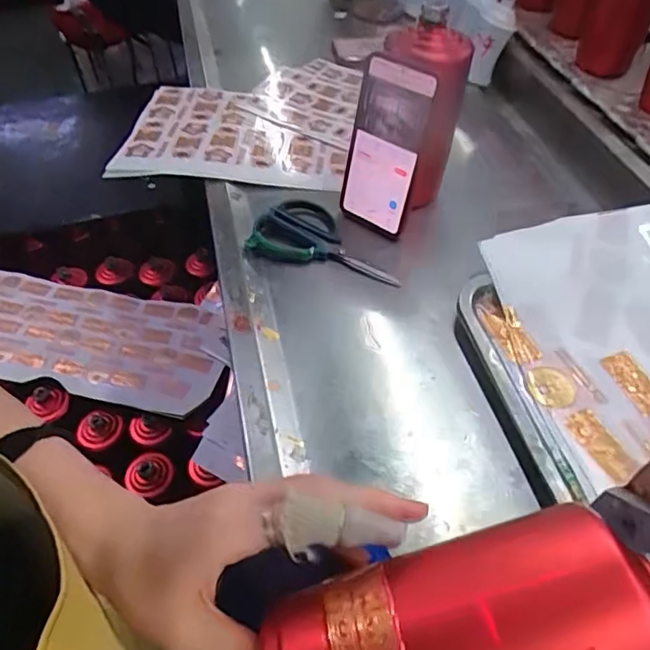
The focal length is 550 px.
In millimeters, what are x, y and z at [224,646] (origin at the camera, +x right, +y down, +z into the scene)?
(-48, 152, 262)

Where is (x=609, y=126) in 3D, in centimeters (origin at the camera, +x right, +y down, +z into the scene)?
(38.2, -26.6, 74.5)

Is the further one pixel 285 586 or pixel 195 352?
pixel 195 352

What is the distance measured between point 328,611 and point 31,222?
1.336 meters

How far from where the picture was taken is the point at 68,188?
1361 mm

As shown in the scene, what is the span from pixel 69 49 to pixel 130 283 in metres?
0.960

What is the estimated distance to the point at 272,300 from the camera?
533mm

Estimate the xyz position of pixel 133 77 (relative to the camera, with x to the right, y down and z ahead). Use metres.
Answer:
(-0.607, -0.787, 1.762)

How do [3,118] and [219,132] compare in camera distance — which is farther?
[3,118]

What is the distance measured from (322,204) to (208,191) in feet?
0.475

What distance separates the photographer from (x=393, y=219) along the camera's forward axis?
0.579 meters

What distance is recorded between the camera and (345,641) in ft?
0.784

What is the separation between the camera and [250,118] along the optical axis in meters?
0.749

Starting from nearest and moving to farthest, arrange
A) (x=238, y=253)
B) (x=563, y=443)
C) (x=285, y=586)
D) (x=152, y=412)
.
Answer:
(x=285, y=586) < (x=563, y=443) < (x=238, y=253) < (x=152, y=412)

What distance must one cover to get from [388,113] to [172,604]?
0.450 metres

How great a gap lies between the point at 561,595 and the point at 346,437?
21.6 centimetres

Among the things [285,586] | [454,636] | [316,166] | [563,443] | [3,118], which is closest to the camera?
[454,636]

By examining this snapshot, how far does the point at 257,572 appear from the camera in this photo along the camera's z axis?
0.289m

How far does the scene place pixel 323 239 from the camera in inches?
22.54

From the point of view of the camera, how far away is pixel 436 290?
0.538 metres

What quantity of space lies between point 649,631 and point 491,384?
0.239 metres

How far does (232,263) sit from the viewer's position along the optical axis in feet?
1.831
